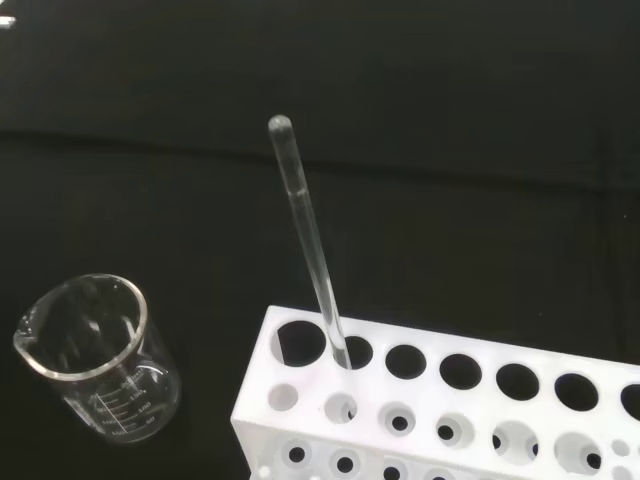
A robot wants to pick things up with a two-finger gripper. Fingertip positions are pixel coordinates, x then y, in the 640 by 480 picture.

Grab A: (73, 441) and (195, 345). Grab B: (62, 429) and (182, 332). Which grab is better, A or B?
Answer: B

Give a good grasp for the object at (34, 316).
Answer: [[23, 394], [165, 307]]

